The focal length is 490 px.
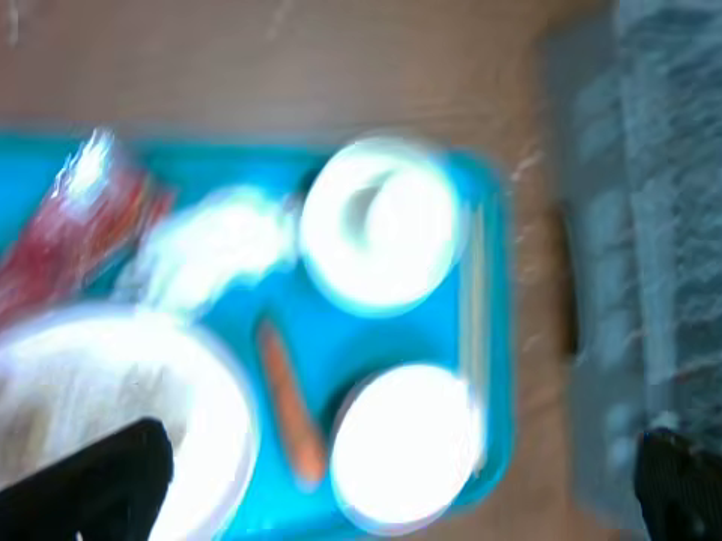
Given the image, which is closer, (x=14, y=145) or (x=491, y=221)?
(x=14, y=145)

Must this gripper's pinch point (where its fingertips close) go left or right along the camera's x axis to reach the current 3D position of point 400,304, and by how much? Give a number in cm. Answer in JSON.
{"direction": "right", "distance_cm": 2.6}

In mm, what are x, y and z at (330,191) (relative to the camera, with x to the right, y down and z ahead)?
(-20, -52, 328)

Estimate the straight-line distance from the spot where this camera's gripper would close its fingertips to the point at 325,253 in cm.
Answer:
23.7

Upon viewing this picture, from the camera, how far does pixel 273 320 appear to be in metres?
0.368

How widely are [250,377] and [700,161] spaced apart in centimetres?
46.1

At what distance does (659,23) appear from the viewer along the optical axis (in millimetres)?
394

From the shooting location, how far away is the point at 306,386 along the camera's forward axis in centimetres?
37.8

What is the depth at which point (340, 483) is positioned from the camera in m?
0.374

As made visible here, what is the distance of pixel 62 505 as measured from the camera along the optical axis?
7.0 centimetres

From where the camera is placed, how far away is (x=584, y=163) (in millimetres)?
417

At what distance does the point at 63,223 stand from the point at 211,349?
0.397 feet

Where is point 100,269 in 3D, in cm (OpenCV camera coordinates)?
(-16.7, 0.0, 32.9)

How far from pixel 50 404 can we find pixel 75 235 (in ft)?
0.359

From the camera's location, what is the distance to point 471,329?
0.420 m

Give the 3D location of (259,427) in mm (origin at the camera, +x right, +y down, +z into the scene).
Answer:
(-74, 117, 370)

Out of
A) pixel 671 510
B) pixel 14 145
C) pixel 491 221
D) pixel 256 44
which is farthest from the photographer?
pixel 491 221

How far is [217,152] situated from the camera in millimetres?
351

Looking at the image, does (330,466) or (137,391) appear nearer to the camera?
(137,391)

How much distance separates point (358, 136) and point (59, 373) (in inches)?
10.28

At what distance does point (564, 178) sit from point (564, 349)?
6.40 inches

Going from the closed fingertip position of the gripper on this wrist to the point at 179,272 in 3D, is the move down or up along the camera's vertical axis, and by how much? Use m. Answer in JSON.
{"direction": "up", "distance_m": 0.032}

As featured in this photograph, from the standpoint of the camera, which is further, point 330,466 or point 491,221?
point 491,221

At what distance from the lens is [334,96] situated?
0.376m

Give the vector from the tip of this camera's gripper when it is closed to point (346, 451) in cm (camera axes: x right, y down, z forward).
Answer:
(-1.8, 10.2, 27.3)

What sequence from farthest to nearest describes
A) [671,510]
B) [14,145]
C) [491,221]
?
[491,221] → [14,145] → [671,510]

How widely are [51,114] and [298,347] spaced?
0.724 ft
